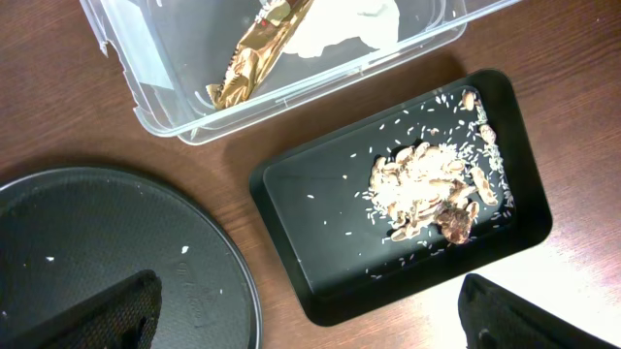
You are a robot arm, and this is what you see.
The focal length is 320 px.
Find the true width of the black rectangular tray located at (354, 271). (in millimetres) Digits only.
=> 188
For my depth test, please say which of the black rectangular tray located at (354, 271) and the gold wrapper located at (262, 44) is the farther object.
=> black rectangular tray
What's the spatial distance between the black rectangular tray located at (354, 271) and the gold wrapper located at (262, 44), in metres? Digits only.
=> 0.26
